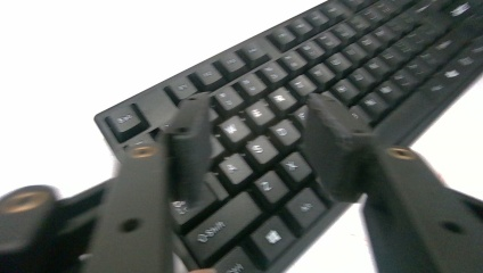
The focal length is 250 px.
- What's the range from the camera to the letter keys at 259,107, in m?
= 0.151
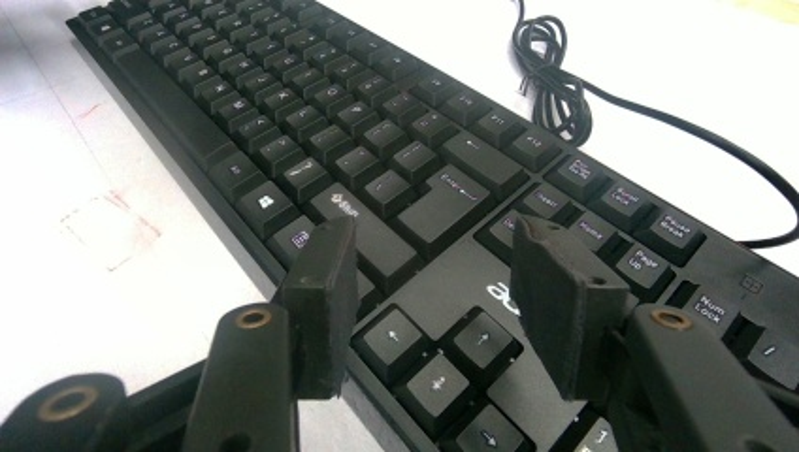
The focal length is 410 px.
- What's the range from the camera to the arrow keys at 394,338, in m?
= 0.123
